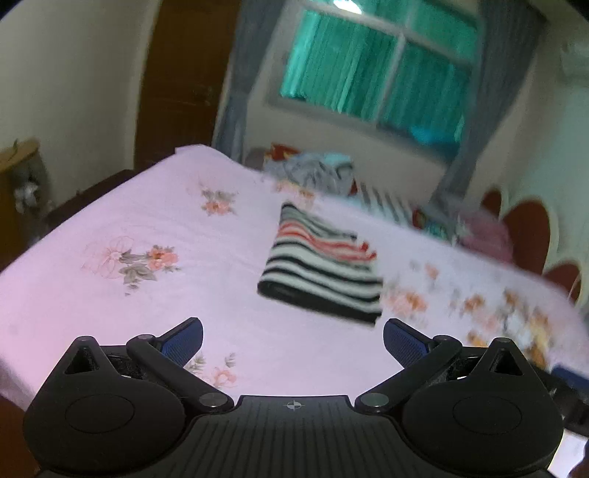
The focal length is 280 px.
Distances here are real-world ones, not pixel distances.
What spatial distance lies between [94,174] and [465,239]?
9.182 feet

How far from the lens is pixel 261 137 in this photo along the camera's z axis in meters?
2.02

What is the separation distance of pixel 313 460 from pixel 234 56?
2.16 meters

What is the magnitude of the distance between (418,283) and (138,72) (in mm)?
2636

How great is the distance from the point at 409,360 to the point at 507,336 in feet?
2.24

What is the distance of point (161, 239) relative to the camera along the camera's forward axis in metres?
0.47

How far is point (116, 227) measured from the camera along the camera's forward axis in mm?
451

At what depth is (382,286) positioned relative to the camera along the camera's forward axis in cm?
51.4

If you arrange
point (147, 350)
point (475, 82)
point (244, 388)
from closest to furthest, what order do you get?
point (147, 350), point (244, 388), point (475, 82)

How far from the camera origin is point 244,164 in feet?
6.53

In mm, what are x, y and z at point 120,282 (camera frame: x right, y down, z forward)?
(-274, 42, 365)

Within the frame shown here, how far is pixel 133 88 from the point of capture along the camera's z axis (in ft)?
5.95

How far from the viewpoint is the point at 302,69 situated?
5.870 ft

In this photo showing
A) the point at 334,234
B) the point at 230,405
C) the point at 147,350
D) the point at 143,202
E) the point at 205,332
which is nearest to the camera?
the point at 230,405

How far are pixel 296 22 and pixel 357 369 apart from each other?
88.60 inches

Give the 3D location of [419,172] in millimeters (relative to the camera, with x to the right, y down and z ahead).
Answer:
(1001, -676, 2017)

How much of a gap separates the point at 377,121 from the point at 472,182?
959 millimetres

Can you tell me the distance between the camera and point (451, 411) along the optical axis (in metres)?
0.05

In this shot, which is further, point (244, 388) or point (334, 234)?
point (334, 234)

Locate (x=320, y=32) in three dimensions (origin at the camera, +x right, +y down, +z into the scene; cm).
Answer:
(18.3, -171.7, 159.6)

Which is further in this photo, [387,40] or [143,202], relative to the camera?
[387,40]

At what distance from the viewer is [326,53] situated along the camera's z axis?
1.70 m

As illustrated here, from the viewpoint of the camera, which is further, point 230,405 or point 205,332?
point 205,332
